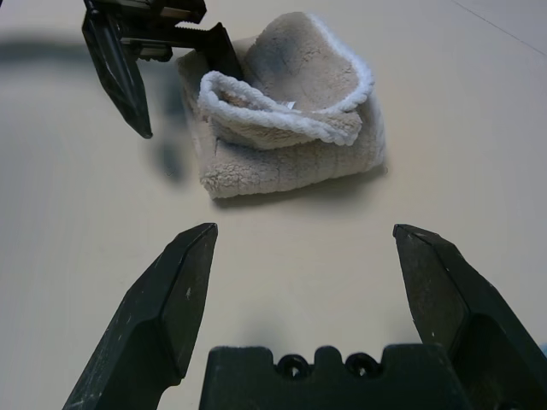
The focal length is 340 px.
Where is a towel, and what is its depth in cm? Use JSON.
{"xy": [301, 124], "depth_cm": 18.3}
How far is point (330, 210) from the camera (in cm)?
22.4
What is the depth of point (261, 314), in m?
0.18
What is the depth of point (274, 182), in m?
0.21
